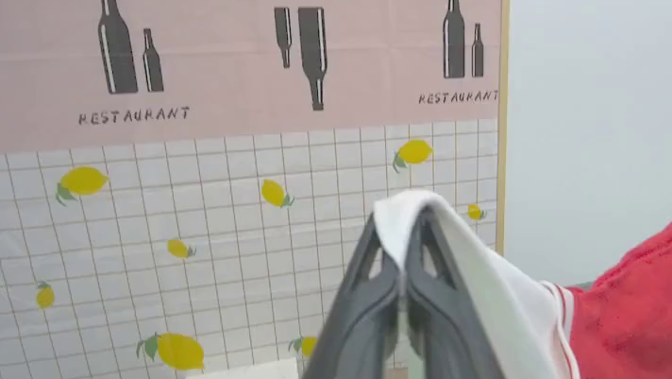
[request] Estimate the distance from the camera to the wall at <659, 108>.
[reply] approx. 117.9 centimetres
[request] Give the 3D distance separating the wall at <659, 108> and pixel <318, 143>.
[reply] approx. 98.5 centimetres
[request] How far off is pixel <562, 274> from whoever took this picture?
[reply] approx. 125.4 centimetres
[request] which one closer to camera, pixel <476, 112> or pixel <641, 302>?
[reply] pixel <641, 302>
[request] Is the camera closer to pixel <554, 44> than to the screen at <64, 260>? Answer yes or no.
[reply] no
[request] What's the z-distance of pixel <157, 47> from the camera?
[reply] approx. 78.3 centimetres
